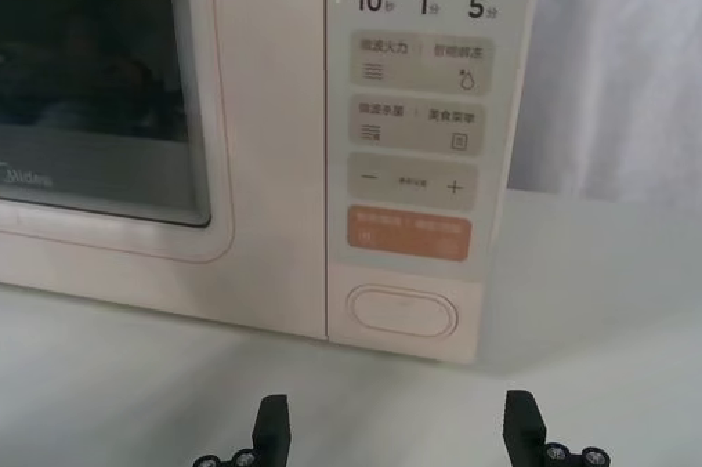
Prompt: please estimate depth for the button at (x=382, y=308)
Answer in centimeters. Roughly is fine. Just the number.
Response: 28

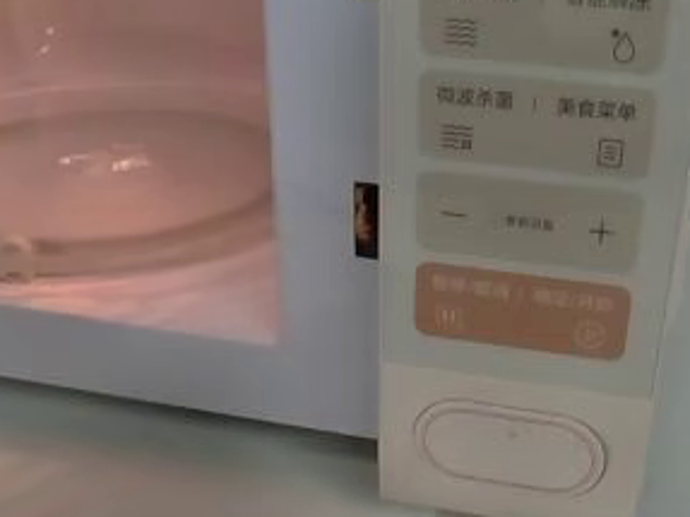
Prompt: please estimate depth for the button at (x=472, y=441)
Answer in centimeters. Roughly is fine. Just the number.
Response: 28

